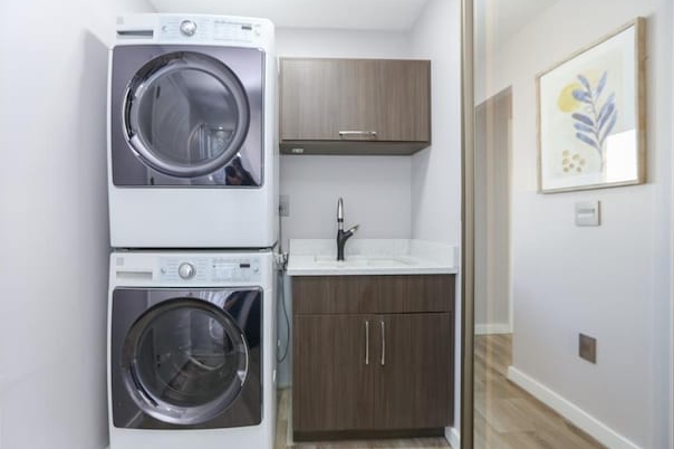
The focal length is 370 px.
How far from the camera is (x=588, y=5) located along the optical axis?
3.76 ft

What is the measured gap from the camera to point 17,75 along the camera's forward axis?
3.76 feet

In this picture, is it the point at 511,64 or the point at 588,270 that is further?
the point at 511,64

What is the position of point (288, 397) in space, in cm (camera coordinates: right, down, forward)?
(-31, 109, 236)

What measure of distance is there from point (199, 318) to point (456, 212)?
1.24m

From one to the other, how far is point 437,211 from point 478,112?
592mm

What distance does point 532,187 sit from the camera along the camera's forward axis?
1344 millimetres

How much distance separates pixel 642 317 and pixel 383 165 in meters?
1.71

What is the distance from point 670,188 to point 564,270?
37cm

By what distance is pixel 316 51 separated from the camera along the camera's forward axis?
2500 mm

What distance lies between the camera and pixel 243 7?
221 cm

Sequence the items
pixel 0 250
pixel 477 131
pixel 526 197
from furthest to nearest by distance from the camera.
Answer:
pixel 477 131 → pixel 526 197 → pixel 0 250

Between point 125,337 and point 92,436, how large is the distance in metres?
0.44

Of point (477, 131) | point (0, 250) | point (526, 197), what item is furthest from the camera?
point (477, 131)

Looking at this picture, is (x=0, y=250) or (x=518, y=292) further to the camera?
(x=518, y=292)

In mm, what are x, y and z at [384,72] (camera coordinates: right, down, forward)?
(271, -870, 2140)

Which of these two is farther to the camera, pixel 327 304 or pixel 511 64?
pixel 327 304

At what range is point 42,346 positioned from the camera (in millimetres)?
1247

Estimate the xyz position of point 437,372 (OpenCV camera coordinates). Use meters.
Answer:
(0.49, 0.72, 1.80)

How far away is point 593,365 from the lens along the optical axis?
3.83 ft

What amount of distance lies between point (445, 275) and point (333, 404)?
0.82m

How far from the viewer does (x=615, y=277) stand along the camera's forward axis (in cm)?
111

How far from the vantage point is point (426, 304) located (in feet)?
5.94
